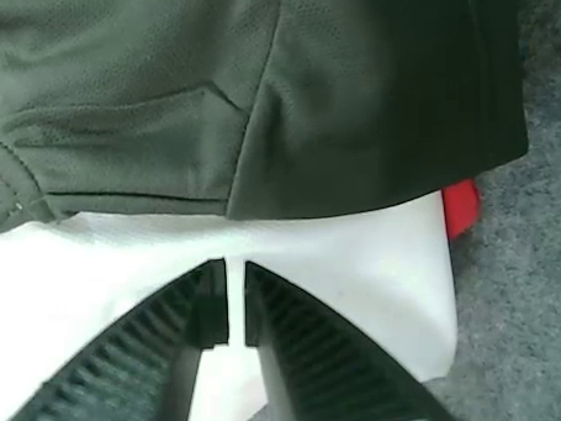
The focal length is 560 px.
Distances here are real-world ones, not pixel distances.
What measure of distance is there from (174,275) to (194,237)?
0.47 inches

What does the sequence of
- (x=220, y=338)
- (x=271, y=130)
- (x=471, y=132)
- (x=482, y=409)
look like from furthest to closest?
1. (x=482, y=409)
2. (x=471, y=132)
3. (x=271, y=130)
4. (x=220, y=338)

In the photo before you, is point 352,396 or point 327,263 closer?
point 352,396

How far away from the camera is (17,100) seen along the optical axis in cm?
15.7

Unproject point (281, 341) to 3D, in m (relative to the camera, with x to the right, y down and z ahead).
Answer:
(0.000, 0.024, 0.104)

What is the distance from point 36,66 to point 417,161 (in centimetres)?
11.4

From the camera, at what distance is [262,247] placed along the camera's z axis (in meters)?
0.161

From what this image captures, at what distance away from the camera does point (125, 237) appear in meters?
0.154

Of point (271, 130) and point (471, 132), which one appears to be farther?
point (471, 132)

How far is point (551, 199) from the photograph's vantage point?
0.718ft

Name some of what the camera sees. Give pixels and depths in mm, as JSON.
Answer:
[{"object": "white shirt", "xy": [334, 254], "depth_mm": 170}]

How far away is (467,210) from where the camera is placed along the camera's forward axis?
19.2cm

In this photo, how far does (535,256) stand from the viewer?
0.735 feet

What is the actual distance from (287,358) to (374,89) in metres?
0.082

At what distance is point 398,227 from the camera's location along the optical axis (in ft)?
0.574

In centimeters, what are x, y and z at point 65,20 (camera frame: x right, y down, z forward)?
(-6.2, -5.4, 15.6)

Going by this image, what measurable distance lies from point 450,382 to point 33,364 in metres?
0.164

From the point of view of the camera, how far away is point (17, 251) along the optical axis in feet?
0.516
